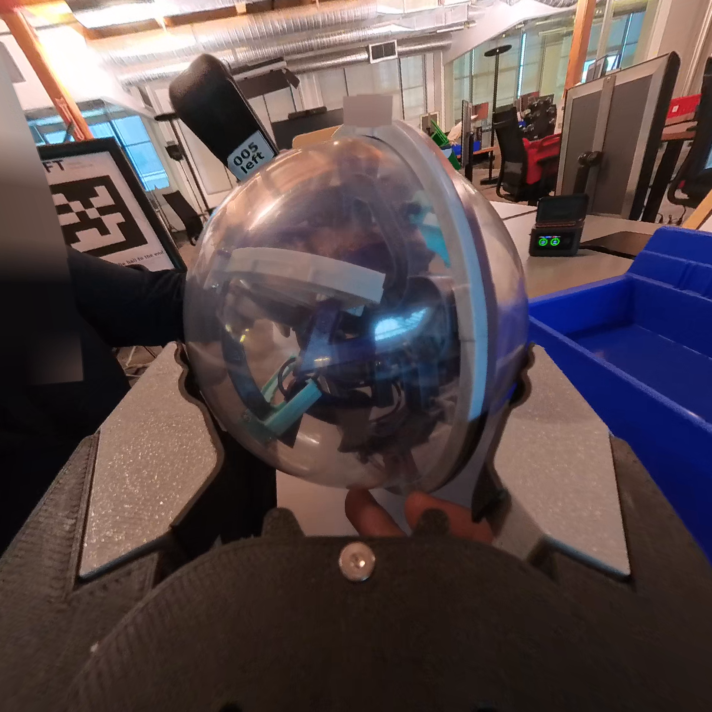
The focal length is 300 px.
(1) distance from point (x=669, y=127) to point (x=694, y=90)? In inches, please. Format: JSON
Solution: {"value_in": 212.6}
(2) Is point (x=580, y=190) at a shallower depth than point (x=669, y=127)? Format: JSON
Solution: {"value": true}
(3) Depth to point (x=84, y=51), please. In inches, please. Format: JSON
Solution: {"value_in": 164.8}
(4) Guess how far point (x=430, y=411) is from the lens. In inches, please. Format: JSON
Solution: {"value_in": 3.8}
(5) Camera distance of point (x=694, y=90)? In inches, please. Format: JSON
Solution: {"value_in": 193.3}
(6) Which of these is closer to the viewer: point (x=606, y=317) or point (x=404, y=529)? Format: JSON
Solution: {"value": "point (x=404, y=529)"}
